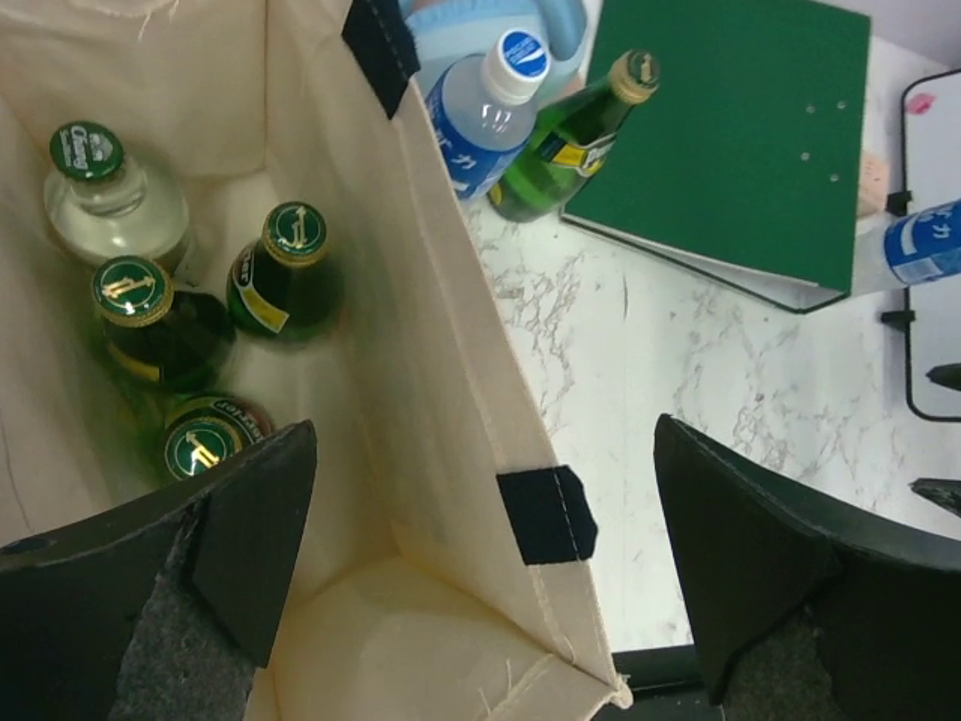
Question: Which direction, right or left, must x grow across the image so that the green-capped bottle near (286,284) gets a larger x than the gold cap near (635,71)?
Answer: left

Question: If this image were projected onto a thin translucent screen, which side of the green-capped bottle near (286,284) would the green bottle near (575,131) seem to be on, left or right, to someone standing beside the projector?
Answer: right

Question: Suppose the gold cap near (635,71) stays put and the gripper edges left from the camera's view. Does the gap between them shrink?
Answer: no

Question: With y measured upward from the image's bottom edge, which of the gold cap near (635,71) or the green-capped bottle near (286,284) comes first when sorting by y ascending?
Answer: the green-capped bottle

